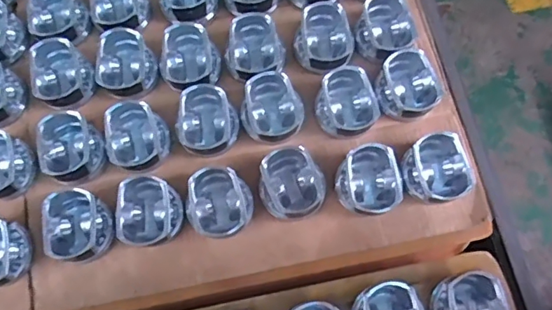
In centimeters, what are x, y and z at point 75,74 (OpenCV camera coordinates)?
(-23.4, -9.5, 58.5)

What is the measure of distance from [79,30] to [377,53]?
36.8 centimetres

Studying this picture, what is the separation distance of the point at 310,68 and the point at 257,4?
102mm

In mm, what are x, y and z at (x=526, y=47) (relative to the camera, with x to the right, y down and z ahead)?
(697, -300, 1397)

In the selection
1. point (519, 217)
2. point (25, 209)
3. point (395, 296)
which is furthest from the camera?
point (519, 217)

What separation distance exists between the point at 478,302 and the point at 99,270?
0.411 metres

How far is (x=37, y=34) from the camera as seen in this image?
60.2 centimetres

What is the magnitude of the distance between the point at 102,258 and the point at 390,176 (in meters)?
0.334

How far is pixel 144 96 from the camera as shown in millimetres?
612

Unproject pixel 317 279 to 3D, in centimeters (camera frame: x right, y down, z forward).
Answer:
(4.7, 14.1, 56.5)

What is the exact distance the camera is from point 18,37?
61.7 cm

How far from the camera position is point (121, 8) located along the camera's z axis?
617mm

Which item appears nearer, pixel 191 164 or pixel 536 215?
pixel 191 164

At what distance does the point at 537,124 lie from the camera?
134.7 cm

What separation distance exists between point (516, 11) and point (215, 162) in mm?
1181

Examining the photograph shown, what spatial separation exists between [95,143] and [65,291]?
16.9cm

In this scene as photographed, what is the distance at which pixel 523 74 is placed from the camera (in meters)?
1.387

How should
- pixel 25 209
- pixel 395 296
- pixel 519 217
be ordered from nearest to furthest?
pixel 395 296 < pixel 25 209 < pixel 519 217

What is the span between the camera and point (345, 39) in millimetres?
596

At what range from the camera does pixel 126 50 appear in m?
0.612

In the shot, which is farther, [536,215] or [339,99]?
[536,215]

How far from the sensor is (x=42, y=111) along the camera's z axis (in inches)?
24.08

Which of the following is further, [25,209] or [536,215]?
[536,215]
